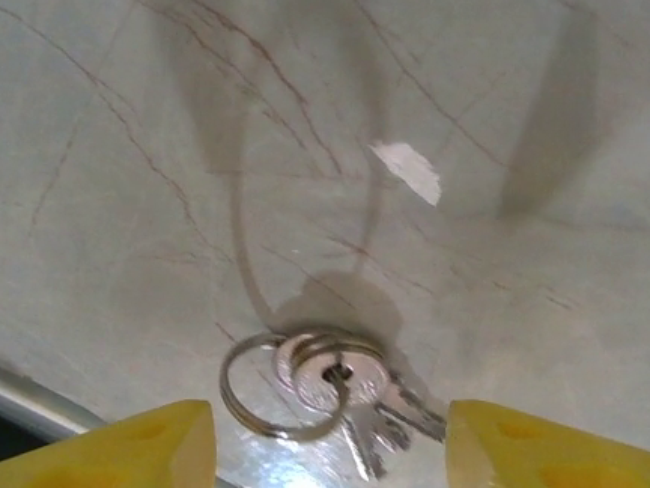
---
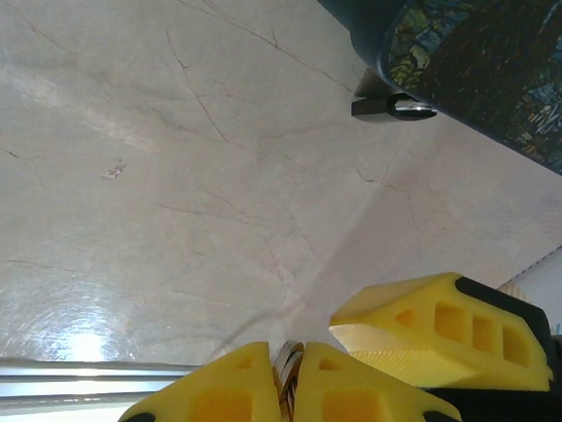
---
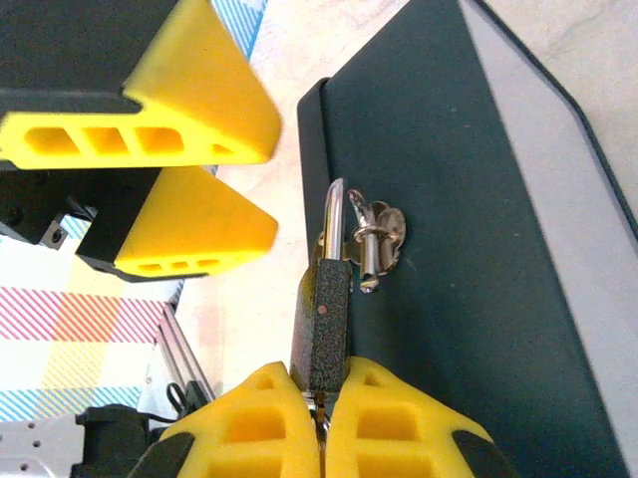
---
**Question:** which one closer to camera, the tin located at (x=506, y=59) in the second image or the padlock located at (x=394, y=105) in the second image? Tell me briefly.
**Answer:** The tin is nearer the lens.

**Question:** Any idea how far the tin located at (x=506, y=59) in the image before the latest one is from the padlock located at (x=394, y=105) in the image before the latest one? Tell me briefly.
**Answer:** Close to 68mm.

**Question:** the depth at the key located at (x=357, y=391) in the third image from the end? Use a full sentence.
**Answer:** The camera is 111mm from the key located at (x=357, y=391) in the third image from the end.

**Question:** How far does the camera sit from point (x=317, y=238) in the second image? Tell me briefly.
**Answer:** It's about 296mm away.

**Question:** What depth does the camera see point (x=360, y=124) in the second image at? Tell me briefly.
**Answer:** Depth: 226mm.

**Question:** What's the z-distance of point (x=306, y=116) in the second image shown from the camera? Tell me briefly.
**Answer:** Its depth is about 206mm.

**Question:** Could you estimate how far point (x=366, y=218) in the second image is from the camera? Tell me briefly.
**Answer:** Close to 303mm.

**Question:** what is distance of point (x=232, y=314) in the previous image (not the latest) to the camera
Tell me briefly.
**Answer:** Estimated at 331mm.

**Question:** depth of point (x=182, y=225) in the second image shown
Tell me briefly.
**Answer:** About 230mm.

